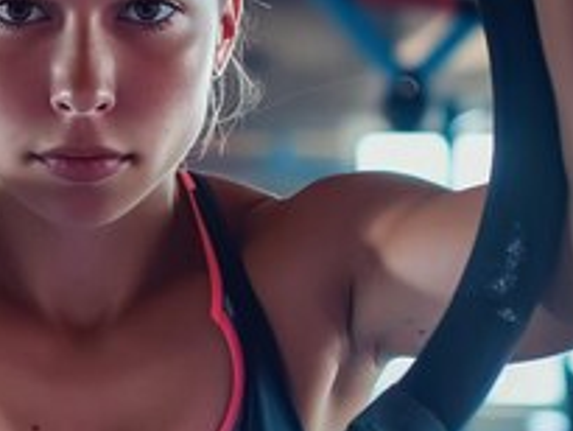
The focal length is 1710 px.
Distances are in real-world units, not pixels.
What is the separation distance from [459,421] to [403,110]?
237 centimetres

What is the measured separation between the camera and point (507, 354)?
1.00 metres

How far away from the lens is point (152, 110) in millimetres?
1029

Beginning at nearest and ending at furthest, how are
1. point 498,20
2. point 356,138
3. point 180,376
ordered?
point 498,20 < point 180,376 < point 356,138

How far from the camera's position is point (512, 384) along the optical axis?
7.37 metres

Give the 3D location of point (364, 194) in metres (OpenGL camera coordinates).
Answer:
(0.06, 0.02, -1.25)

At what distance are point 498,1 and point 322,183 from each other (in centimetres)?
34

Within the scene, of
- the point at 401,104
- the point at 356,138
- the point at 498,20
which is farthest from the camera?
the point at 356,138

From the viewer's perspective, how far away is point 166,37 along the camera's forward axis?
103 cm

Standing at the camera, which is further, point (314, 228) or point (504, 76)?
point (314, 228)

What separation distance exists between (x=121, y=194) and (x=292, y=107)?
21.7 feet

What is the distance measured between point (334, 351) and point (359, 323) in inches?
1.2

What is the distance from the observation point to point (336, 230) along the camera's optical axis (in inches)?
49.2

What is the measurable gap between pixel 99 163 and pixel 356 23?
285 cm

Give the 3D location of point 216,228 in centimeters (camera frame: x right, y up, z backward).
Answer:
(-5, -1, -128)

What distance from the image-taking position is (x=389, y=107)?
351 centimetres

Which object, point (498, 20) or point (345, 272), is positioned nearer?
point (498, 20)

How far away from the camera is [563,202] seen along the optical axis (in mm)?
992

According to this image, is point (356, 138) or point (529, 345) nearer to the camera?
point (529, 345)

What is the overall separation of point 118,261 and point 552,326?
0.35 meters

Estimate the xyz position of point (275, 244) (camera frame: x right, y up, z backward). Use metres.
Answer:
(-0.01, -0.02, -1.27)

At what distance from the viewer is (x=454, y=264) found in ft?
3.66

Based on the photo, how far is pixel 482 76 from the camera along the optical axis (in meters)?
7.79
